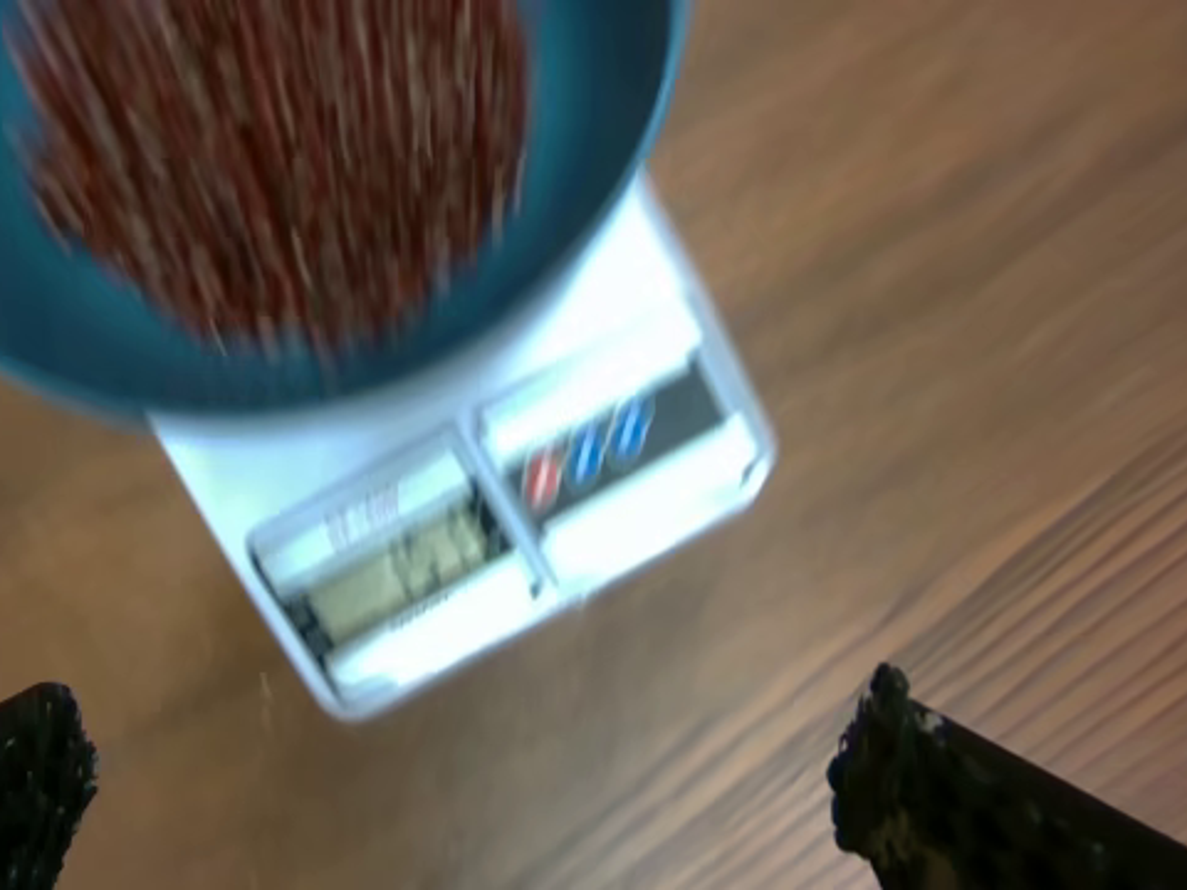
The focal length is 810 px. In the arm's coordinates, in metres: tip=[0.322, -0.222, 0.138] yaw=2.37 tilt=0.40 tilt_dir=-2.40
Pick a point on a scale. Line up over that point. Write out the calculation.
Scale: pixel (431, 508)
Spot straight below the gripper: (463, 538)
Gap right in the image ≈ -0.010 m
Gap up in the image ≈ 0.009 m
Image right, in the arm's axes = (cos(yaw), sin(yaw)) = (cos(2.37), sin(2.37)) = (-0.717, 0.697)
Image up, in the arm's axes = (-sin(yaw), cos(yaw)) = (-0.697, -0.717)
Move = gap right × image right + gap up × image up = -0.010 × (-0.717, 0.697) + 0.009 × (-0.697, -0.717) = (0.001, -0.013) m
Target = tip + move = (0.322, -0.222) + (0.001, -0.013) = (0.323, -0.235) m
Length of the move = √(0.001² + (-0.013)²) = 0.013 m
Lined up before the move (within 0.02 m)? 0.013 < 0.02, so yes
